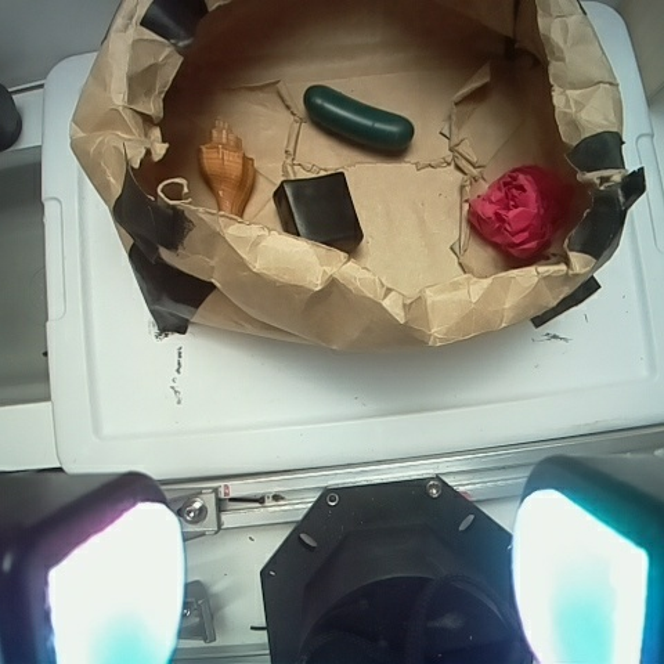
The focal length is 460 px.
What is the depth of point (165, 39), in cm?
21.9
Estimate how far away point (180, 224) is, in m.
0.208
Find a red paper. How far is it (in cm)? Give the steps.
Pixel: (518, 215)
Edges: (495, 244), (547, 169)
Span in pixels = sqrt((547 - 495)^2 + (244 - 169)^2) = 91 px
Physical span: about 5.8 cm
Distance = focal length * physical span / span in pixels = 460 * 5.8 / 91 = 29.3 cm
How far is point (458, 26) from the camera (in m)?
0.319
